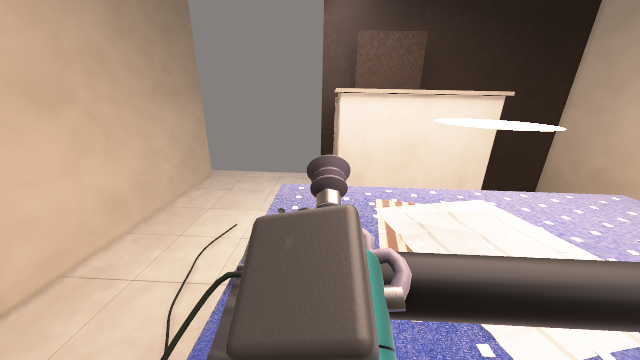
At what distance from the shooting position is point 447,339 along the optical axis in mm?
491

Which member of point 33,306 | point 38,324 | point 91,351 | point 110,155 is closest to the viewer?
point 91,351

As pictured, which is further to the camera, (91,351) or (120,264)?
(120,264)

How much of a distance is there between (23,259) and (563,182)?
5.252 meters

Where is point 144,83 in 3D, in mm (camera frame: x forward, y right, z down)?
(2507, -1849, -1017)

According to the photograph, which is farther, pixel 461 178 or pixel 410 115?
pixel 461 178

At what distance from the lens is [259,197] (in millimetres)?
3219

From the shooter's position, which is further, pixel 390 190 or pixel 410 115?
pixel 410 115

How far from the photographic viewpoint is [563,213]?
3.442ft

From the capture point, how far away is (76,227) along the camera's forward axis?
1.872 metres

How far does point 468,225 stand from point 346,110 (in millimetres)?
1462

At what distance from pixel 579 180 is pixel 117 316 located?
4.622 meters

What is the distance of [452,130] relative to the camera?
2.125 m

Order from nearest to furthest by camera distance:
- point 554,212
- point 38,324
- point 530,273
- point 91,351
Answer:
point 530,273
point 554,212
point 91,351
point 38,324

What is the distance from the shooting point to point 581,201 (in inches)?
46.39

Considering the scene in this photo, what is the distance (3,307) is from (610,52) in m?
5.609

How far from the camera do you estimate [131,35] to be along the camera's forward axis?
232.5 cm

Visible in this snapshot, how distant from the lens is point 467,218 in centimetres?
97.2

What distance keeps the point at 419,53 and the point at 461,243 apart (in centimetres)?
254.9

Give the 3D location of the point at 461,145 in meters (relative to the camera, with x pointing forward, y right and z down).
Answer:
(2.166, 1.289, -0.314)

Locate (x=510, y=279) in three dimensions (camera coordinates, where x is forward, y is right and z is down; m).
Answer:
(0.119, 0.095, 0.050)

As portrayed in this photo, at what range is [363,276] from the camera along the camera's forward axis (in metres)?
0.053

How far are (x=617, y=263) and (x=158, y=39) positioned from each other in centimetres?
362.6
